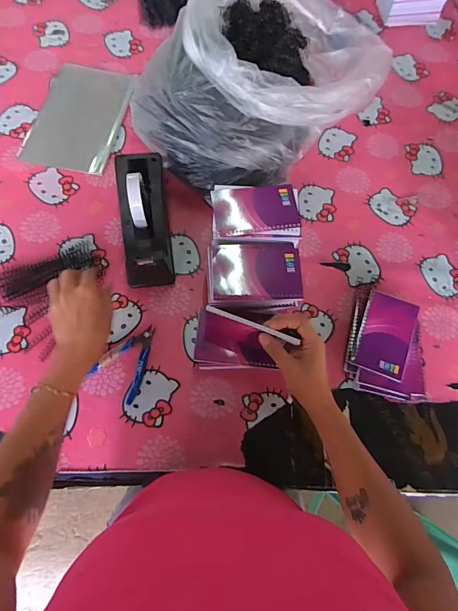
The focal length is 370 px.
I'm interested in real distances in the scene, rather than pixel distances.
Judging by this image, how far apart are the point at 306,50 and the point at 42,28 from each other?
0.611 metres

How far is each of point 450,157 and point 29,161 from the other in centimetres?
85.4

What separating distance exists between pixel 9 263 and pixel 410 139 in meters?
0.829

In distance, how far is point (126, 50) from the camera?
82.0cm

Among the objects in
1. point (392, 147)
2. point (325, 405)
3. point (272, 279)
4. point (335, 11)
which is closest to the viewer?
point (325, 405)

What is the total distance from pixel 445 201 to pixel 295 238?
1.240 feet

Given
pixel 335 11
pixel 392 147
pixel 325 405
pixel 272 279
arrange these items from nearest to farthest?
pixel 325 405 → pixel 272 279 → pixel 335 11 → pixel 392 147

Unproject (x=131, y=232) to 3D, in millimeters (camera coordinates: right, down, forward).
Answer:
(-155, -116, 583)

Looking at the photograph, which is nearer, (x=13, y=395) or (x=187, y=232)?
(x=13, y=395)

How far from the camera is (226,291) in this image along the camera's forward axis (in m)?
0.541

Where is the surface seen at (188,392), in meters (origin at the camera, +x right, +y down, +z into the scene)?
(-0.064, 0.137, 0.580)

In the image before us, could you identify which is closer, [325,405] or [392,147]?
[325,405]

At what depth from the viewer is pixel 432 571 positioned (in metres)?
0.393

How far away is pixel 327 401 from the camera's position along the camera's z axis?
482mm

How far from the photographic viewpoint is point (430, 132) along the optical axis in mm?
794

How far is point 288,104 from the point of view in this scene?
557 millimetres

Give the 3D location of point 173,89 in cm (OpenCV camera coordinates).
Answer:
(-8.5, -32.6, 55.5)

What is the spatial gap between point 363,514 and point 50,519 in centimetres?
129.8

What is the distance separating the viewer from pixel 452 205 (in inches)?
28.51

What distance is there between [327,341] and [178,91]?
1.508 ft

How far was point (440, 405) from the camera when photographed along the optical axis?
1.978ft

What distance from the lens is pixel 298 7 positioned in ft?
2.095

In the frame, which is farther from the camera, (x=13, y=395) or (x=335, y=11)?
(x=335, y=11)
